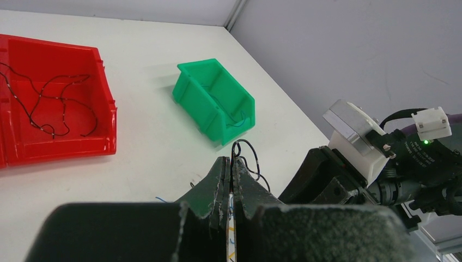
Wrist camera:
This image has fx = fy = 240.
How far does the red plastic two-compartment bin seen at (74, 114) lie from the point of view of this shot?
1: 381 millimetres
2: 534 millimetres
1
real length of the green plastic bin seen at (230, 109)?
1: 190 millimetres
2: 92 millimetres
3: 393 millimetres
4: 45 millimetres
1
